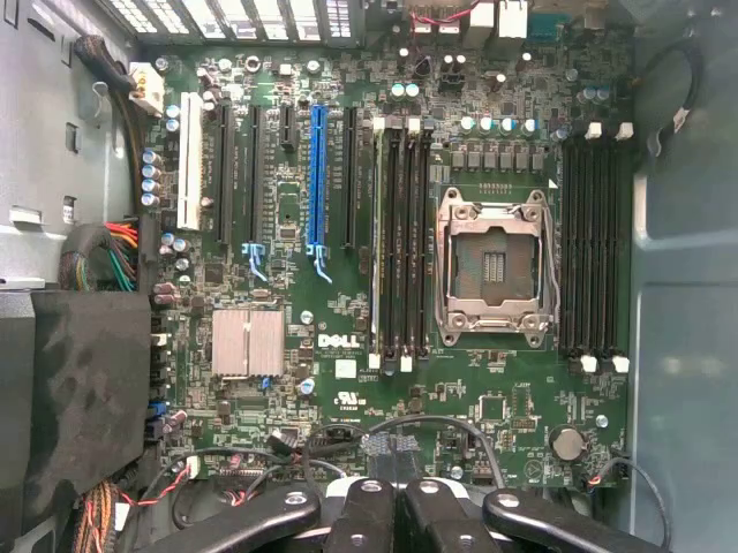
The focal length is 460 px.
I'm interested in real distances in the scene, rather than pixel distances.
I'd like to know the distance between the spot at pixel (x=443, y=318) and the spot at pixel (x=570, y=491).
approx. 14.4 centimeters
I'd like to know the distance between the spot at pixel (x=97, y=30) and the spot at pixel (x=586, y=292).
approx. 33.3 centimeters
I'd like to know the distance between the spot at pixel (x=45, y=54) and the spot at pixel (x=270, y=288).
approx. 16.7 centimeters
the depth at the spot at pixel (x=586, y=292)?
approx. 29.7 centimeters
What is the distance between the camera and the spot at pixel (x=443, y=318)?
approx. 29.6 centimeters
